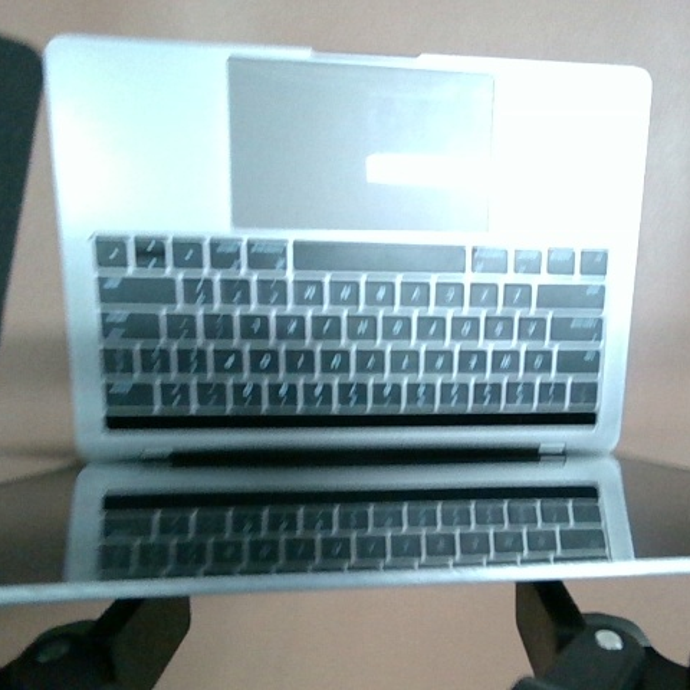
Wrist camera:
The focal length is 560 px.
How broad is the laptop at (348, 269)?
29.9 centimetres.
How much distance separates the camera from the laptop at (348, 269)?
29.1 centimetres.
